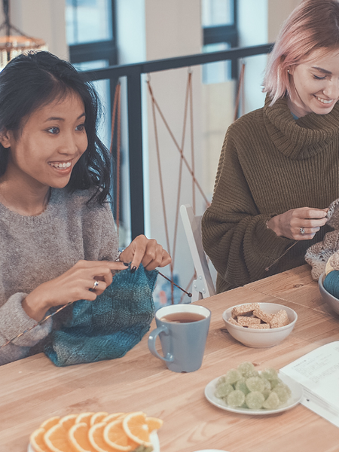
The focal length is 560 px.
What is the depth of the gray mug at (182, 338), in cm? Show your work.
Endpoints: (179, 304), (179, 372)
True size ≈ 10.6 cm
Size in the image = 372 - 304 = 68 px
Depth = focal length * true size / size in the image = 560 * 10.6 / 68 = 87.3 cm
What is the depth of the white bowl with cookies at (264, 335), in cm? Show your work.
Endpoints: (222, 317), (297, 317)
True size ≈ 13.1 cm
Size in the image = 297 - 222 = 75 px
Depth = focal length * true size / size in the image = 560 * 13.1 / 75 = 97.8 cm
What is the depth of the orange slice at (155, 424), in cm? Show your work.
Endpoints: (145, 421), (162, 421)
True size ≈ 2.3 cm
Size in the image = 162 - 145 = 17 px
Depth = focal length * true size / size in the image = 560 * 2.3 / 17 = 75.8 cm
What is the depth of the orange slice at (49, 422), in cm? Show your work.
Endpoints: (42, 427), (59, 416)
True size ≈ 2.7 cm
Size in the image = sqrt((59 - 42)^2 + (427 - 416)^2) = 20 px
Depth = focal length * true size / size in the image = 560 * 2.7 / 20 = 75.6 cm
